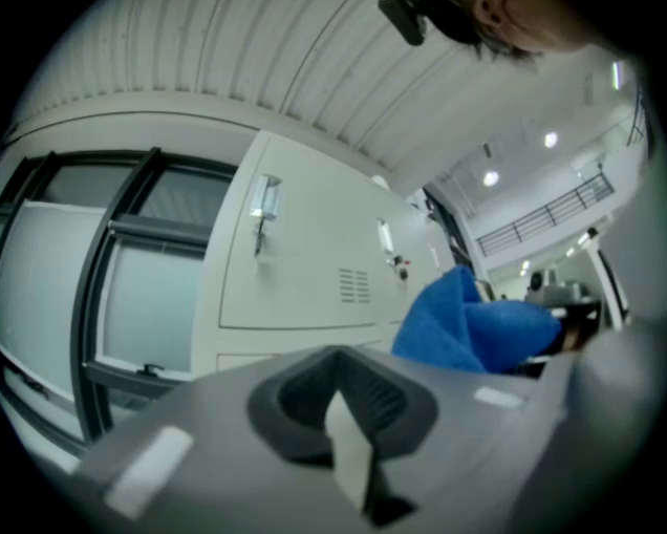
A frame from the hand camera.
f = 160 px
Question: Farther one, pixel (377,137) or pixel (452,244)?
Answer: pixel (452,244)

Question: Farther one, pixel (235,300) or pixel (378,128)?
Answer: pixel (378,128)

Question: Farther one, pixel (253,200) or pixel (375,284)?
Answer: pixel (375,284)

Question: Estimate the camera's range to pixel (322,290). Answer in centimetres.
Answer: 24.7

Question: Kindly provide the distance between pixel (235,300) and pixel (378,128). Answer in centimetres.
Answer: 164.8

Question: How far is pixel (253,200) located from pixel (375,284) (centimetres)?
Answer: 27.6

